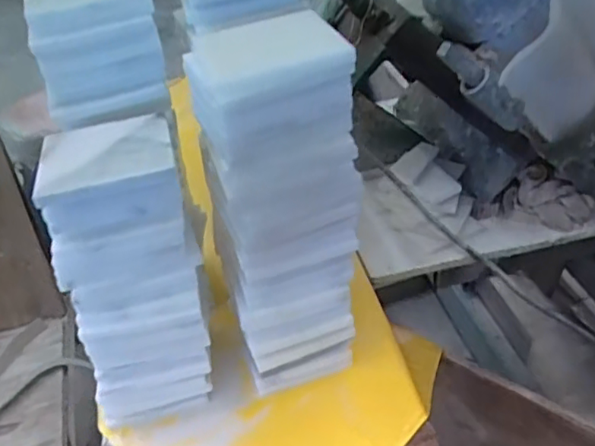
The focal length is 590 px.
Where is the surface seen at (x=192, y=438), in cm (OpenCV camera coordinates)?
(-9.9, 20.3, 55.8)

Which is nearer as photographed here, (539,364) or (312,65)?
(312,65)

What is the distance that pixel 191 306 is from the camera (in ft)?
1.609

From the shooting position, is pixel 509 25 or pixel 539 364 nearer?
pixel 509 25

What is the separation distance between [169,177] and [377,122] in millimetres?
520

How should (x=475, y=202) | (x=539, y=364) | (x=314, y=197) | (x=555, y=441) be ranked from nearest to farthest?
(x=314, y=197) → (x=555, y=441) → (x=475, y=202) → (x=539, y=364)

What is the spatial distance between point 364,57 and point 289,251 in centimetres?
32.6

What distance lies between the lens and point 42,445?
115.9 centimetres

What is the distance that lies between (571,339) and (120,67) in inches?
58.60

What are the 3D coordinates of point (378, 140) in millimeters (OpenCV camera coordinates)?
(126, -129, 923)

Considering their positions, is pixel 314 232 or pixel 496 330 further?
pixel 496 330

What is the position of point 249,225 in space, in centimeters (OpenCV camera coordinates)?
(-3.8, 0.2, 46.6)

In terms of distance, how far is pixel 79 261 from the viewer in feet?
1.474

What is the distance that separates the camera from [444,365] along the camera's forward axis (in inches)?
31.82

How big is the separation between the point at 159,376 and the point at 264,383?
10.6 cm

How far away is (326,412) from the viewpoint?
1.869 ft

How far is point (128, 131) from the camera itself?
47.0cm

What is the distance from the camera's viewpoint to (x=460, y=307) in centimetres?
140.1

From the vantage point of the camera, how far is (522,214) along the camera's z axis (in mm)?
865

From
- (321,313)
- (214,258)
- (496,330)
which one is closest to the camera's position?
(321,313)

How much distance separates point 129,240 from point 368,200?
0.512 metres

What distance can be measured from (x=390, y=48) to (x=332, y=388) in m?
0.377

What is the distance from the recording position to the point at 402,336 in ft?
2.670
